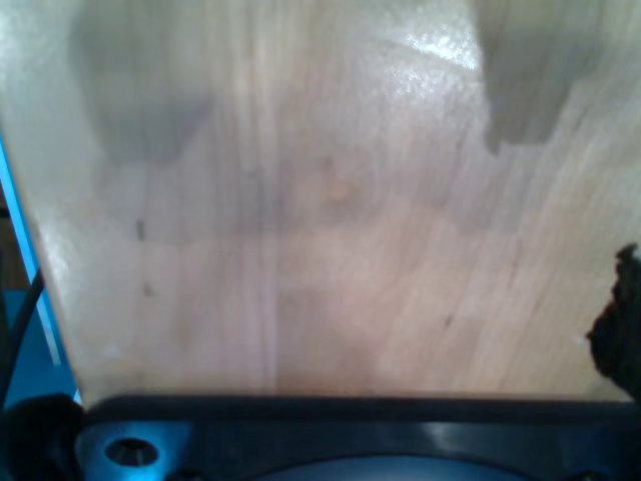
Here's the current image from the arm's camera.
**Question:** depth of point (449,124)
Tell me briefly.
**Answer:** The z-distance from the camera to point (449,124) is 9.7 cm.

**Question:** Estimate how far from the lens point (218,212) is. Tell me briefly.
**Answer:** In camera coordinates, point (218,212) has a depth of 10.6 cm.

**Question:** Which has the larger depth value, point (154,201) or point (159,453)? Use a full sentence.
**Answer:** Between point (154,201) and point (159,453), the greater distance from the camera belongs to point (159,453).

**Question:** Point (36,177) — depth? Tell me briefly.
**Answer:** The picture puts point (36,177) at a depth of 10.1 cm.

